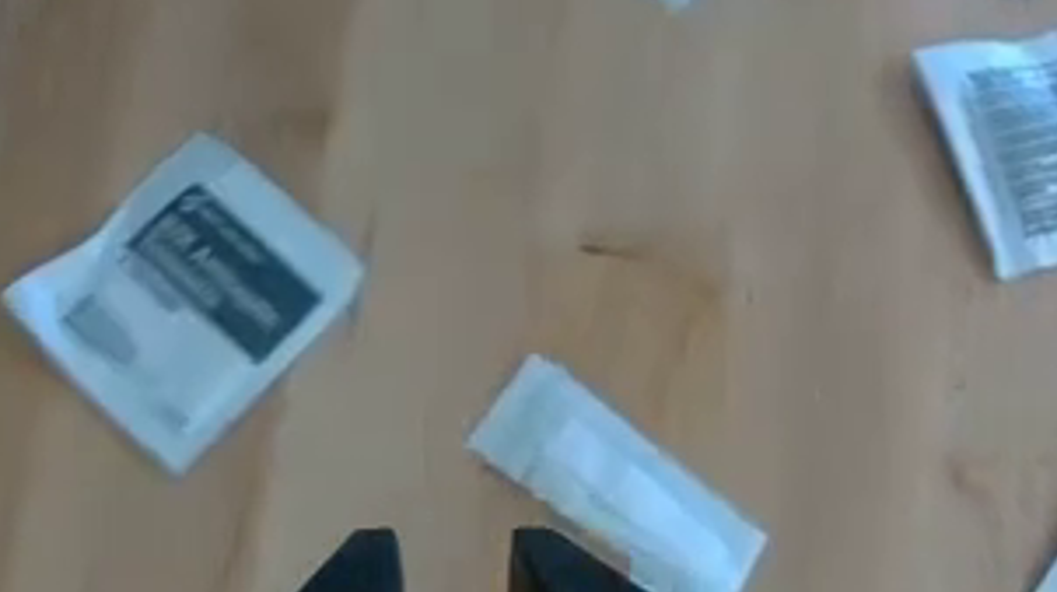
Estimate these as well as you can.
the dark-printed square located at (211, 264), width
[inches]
0.7
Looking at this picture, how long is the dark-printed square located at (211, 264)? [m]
0.036
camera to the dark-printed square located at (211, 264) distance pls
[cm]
23.0
